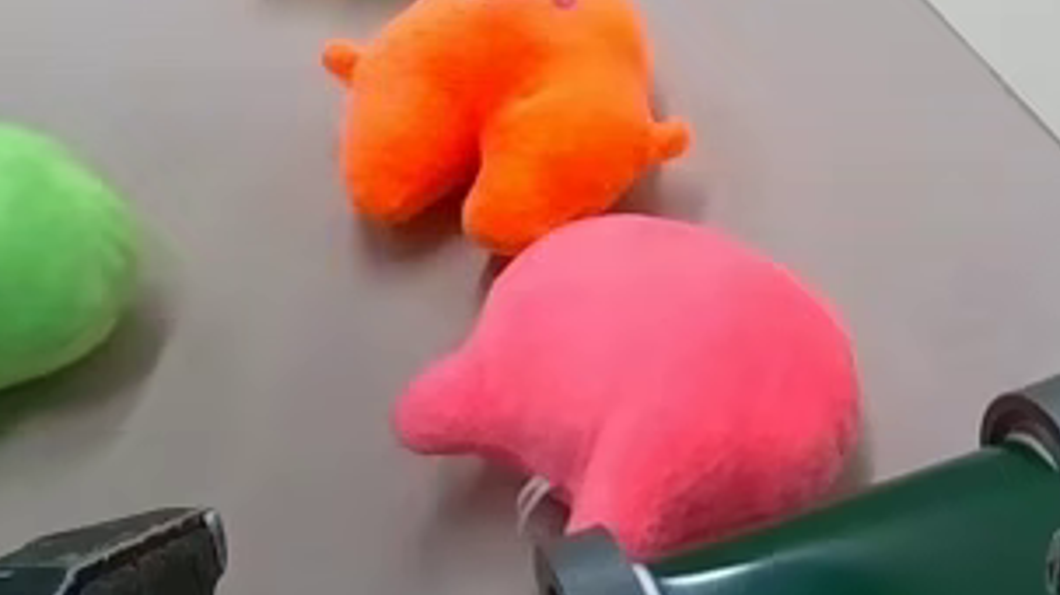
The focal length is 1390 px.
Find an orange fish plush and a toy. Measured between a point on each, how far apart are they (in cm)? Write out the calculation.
Orange fish plush: at (505, 85), depth ≈ 38.1 cm
Toy: at (645, 365), depth ≈ 30.5 cm
Difference in the image plane ≈ 9.0 cm
Depth difference = 38.1 − 30.5 = 7.6 cm
Total distance = √(difference in the image plane² + depth difference²) = √(9.0² + 7.6²) = 11.8 cm
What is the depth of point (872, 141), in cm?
41.3
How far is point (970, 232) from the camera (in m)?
0.388
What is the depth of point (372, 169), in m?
0.383
